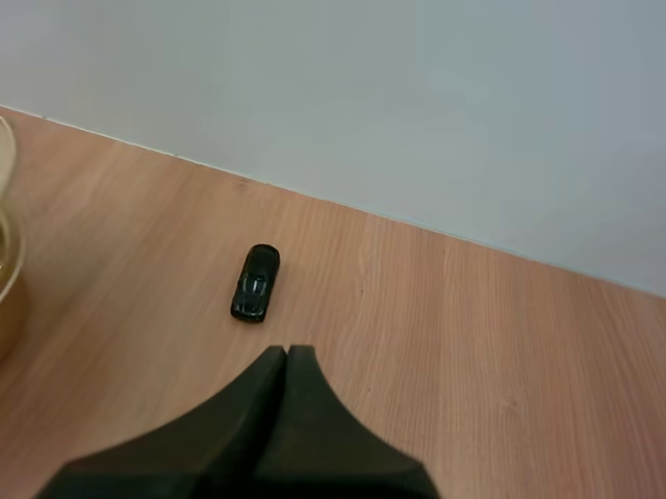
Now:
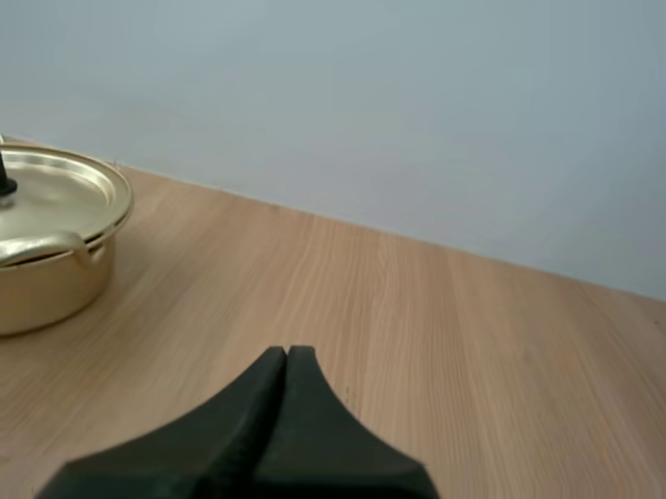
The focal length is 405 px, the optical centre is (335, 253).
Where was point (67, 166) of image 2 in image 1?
out of view
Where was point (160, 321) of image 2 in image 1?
[83, 385]
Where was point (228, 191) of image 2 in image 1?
[185, 159]
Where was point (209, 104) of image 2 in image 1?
[141, 55]
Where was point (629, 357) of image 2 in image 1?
[634, 394]
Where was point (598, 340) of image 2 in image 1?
[603, 371]
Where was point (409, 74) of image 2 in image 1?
[406, 24]
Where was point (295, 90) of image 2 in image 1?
[249, 41]
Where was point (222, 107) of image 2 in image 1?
[158, 59]
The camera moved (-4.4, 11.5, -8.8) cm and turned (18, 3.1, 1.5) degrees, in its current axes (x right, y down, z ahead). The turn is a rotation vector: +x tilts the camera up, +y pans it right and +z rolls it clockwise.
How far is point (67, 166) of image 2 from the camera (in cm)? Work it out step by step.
In image 1: out of view, so can't triangulate
Depth: about 32.2 cm
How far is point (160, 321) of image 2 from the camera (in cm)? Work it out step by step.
In image 1: (83, 385)
Lens distortion: small
Corrected for the turn = (83, 385) rotated by (-18, -3.1, -1.5) degrees = (7, 567)
Disparity in y = 567 - 321 = 246 px
Pixels from centre = 567 - 253 = 314 px
Depth = (focal length * move down - pixels from centre * move ahead) / disparity = (405 * 11.5 - 314 * (-8.8)) / 246 = (4657.5 - (-2763.2)) / 246 = 7420.7 / 246 = 30.2 cm
